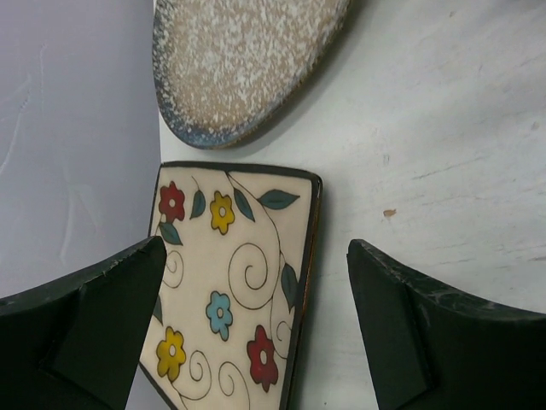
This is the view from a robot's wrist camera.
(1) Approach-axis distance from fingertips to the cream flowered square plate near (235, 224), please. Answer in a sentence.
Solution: The along-axis distance from the fingertips to the cream flowered square plate near (235, 224) works out to 7.1 cm.
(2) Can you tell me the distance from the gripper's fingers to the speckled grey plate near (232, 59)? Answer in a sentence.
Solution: Measured at the fingertips, my distance to the speckled grey plate near (232, 59) is 19.2 cm.
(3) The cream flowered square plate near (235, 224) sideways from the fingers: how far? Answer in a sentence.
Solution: Taken left-right from the claw, the cream flowered square plate near (235, 224) is located 1.9 cm to the left.
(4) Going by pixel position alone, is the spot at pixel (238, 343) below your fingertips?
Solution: Yes.
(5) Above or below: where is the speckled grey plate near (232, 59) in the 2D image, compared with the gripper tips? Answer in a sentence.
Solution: In the 2D image, the speckled grey plate near (232, 59) is above the gripper tips.
